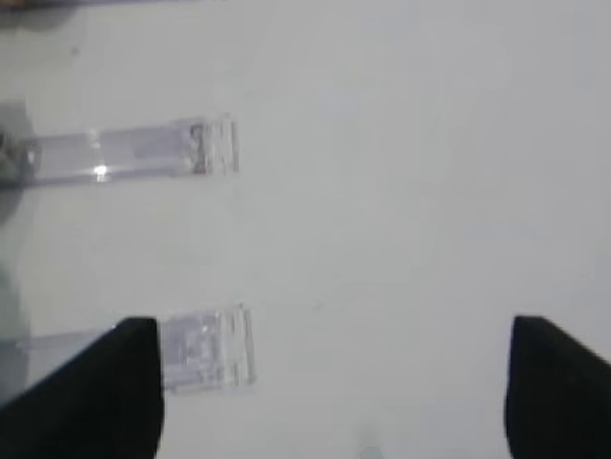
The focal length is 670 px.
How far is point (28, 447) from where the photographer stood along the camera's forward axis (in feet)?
0.255

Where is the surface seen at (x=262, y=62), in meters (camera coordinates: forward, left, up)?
(0.427, 0.027, 0.106)

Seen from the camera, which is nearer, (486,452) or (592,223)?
(486,452)

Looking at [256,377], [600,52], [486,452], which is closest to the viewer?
[486,452]

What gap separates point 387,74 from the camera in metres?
0.419

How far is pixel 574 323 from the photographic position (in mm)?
329

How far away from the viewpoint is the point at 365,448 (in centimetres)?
30.2

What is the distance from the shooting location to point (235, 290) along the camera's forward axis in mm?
344

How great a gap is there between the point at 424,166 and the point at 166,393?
18.5 centimetres

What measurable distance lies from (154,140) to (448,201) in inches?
6.81

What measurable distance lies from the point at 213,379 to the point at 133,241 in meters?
0.090

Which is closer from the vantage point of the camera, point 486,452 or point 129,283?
point 486,452

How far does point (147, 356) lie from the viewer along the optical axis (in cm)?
11.4

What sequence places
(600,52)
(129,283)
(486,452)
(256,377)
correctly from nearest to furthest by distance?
(486,452), (256,377), (129,283), (600,52)

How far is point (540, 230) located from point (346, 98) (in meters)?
0.140

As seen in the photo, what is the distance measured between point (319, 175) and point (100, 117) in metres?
0.136

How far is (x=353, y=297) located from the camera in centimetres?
34.0

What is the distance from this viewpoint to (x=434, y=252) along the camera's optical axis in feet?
1.154

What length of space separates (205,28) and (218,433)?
10.40 inches

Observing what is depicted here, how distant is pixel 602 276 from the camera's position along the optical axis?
34.2cm

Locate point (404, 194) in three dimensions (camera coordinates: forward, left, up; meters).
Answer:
(0.371, -0.055, 0.020)

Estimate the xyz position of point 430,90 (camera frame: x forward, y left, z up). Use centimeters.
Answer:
(41.1, -7.7, 8.6)

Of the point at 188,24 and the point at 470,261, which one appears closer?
the point at 470,261
